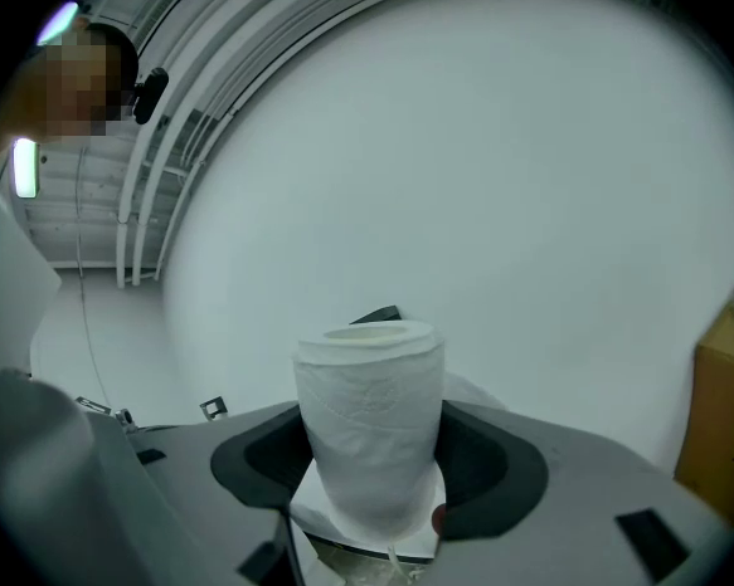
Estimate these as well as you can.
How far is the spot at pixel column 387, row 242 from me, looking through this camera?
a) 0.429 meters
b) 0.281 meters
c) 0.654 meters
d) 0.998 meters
a

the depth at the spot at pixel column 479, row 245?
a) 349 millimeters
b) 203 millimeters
a

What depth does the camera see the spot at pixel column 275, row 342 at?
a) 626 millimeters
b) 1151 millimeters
a

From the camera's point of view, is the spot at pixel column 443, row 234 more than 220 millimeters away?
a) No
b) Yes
b

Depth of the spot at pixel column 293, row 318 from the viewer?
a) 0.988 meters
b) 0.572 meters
b

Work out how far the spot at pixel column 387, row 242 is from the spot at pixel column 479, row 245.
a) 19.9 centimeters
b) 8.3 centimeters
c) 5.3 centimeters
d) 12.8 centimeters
a

